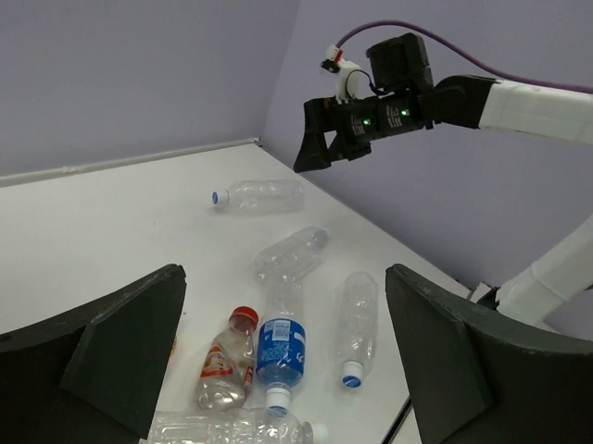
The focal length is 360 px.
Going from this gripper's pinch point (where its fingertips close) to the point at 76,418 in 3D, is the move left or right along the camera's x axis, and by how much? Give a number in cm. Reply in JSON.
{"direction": "left", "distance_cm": 4.2}

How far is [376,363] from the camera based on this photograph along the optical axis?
56.1cm

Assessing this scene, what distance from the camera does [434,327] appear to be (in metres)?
0.10

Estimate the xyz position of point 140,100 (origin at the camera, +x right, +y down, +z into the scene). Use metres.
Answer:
(-0.328, -0.262, 0.743)

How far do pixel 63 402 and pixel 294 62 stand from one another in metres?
1.02

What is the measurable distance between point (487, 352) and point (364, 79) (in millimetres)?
525

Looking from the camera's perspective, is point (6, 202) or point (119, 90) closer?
point (6, 202)

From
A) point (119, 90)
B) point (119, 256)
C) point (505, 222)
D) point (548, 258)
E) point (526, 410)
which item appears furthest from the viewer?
point (505, 222)

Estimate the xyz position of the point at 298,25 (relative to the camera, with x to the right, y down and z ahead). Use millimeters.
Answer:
(-1, -524, 933)

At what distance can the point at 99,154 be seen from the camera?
0.75 m

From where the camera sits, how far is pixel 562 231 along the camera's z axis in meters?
0.70

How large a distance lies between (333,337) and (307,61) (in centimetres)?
71.8

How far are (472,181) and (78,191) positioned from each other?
0.79 m

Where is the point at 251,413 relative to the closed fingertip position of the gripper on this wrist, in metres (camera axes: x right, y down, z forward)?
(-0.050, 0.203, 0.272)

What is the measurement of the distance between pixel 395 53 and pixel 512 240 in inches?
20.30

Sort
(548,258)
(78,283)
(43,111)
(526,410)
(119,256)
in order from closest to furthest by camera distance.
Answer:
1. (526,410)
2. (548,258)
3. (78,283)
4. (119,256)
5. (43,111)

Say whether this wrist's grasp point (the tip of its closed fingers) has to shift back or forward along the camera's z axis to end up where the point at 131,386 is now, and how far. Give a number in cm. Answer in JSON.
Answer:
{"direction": "back", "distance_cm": 4.8}

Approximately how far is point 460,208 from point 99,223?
28.76 inches

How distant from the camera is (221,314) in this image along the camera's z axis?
1.775ft

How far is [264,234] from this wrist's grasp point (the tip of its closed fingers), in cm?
58.4

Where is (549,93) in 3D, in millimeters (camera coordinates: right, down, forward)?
(276, -147, 395)

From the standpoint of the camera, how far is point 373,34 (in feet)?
2.70

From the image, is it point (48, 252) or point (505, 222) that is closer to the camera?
point (48, 252)

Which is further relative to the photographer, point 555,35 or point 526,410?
point 555,35

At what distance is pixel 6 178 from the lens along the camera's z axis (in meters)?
0.62

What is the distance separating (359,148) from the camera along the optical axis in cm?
55.9

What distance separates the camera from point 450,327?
0.282 feet
